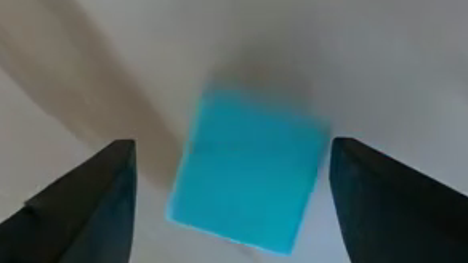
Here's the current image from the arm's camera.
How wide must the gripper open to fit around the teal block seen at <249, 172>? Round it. About 3 cm
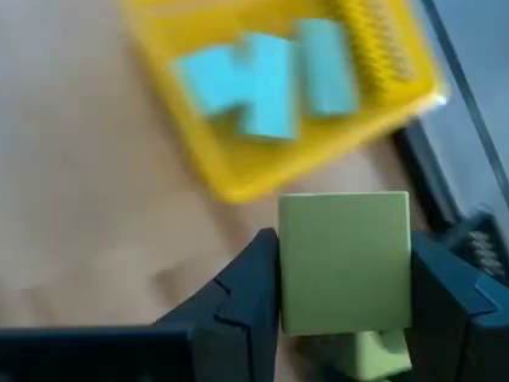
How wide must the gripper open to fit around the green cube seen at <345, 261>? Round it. About 3 cm
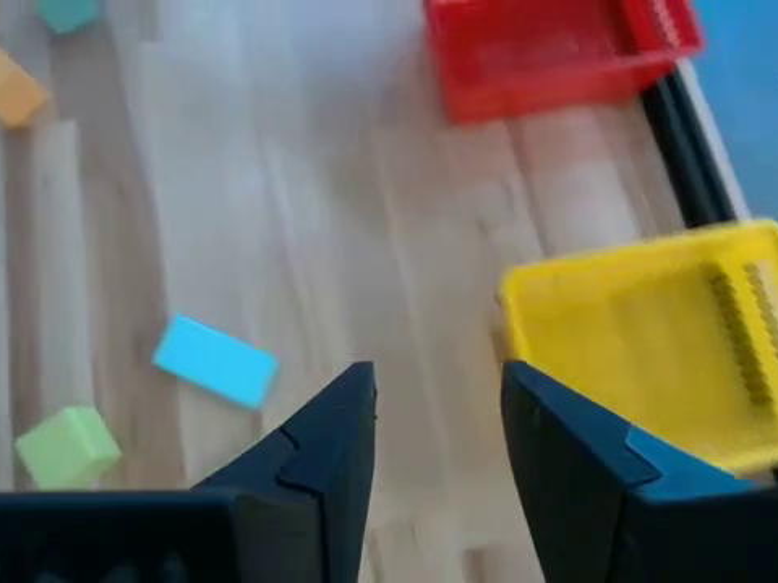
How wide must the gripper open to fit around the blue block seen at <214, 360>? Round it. About 3 cm
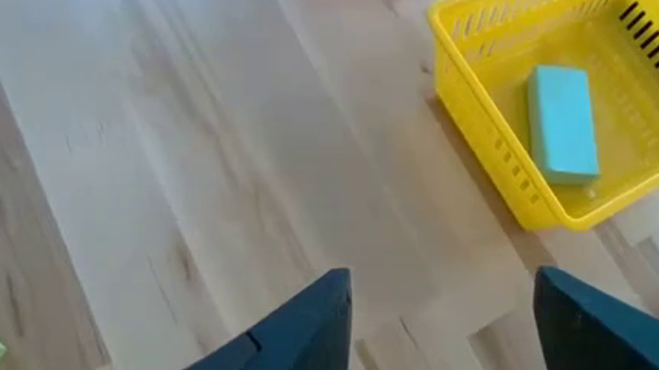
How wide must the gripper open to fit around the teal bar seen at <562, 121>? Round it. About 3 cm
